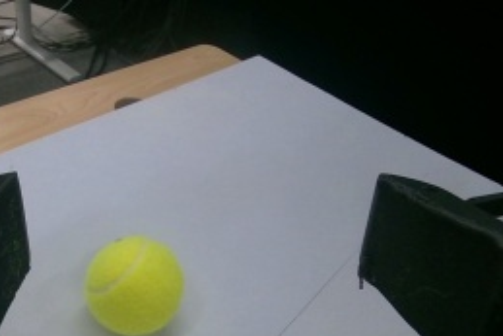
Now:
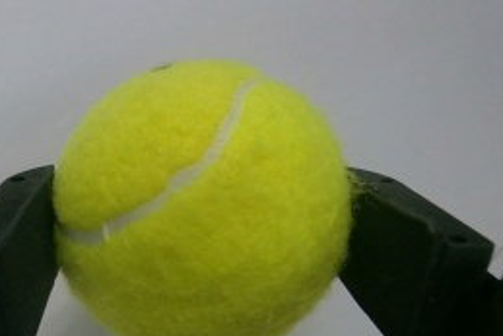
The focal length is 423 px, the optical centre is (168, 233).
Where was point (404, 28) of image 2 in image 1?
[262, 187]
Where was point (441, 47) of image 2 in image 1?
[282, 196]
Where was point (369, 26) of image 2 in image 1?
[243, 187]
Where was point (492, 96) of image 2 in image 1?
[310, 219]
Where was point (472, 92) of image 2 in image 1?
[300, 218]
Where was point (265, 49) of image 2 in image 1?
[188, 202]
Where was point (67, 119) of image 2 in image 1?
[87, 241]
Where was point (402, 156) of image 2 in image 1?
[264, 251]
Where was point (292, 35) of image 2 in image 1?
[202, 194]
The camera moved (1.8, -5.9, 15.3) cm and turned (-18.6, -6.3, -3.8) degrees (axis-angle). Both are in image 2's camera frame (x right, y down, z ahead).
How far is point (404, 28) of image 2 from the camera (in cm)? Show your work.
Match in image 1: (262, 187)
Lens distortion: small
With the camera's turn undone = (262, 187) rotated by (18.6, 6.3, 3.8) degrees = (332, 42)
Disparity in x = 332 - 404 = -72 px
Pixels from centre = 332 - 168 = 164 px
Depth = (focal length · move right - pixels from centre · move ahead) / disparity = (423 · 1.8 - 164 · 15.3) / (-72) = (761.4 - 2509.2) / (-72) = -1747.8 / (-72) = 24.3 cm
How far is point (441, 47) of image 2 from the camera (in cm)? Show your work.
Match in image 1: (282, 196)
Lens distortion: small
With the camera's turn undone = (282, 196) rotated by (18.6, 6.3, 3.8) degrees = (354, 54)
Disparity in x = 354 - 441 = -87 px
Pixels from centre = 354 - 168 = 186 px
Depth = (focal length · move right - pixels from centre · move ahead) / disparity = (423 · 1.8 - 186 · 15.3) / (-87) = (761.4 - 2845.8) / (-87) = -2084.4 / (-87) = 24.0 cm
